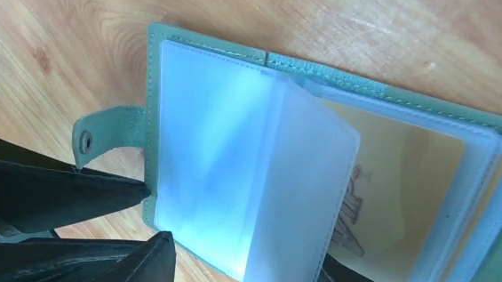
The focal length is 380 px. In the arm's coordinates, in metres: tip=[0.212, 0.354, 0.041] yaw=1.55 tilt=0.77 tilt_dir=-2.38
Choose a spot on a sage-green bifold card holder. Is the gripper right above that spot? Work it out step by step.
Sage-green bifold card holder: pixel (310, 161)
Spot straight below the gripper: (245, 224)
Offset right in the picture ~ 0.035 m
Offset up in the picture ~ 0.037 m
Picture right, in the arm's axes = (cos(yaw), sin(yaw)) = (cos(1.55), sin(1.55)) = (0.021, 1.000)
Picture up, in the arm's axes = (-sin(yaw), cos(yaw)) = (-1.000, 0.021)
Move = offset right * picture right + offset up * picture up = 0.035 * (0.021, 1.000) + 0.037 * (-1.000, 0.021) = (-0.036, 0.036) m
Target = tip + move = (0.212, 0.354) + (-0.036, 0.036) = (0.176, 0.390) m
Length of the move = sqrt((-0.036)**2 + 0.036**2) = 0.051 m
Lined up (within 0.02 m)? 0.051 >= 0.02, so no
